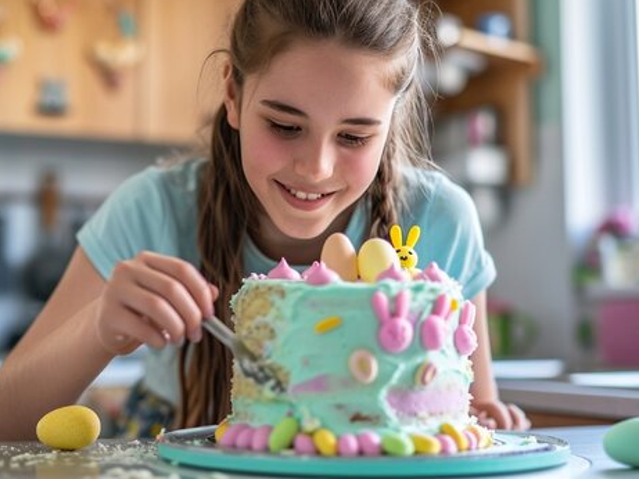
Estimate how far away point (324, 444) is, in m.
0.768
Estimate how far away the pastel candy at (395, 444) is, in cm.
76.5
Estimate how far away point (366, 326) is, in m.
0.803
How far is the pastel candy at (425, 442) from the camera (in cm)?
77.6
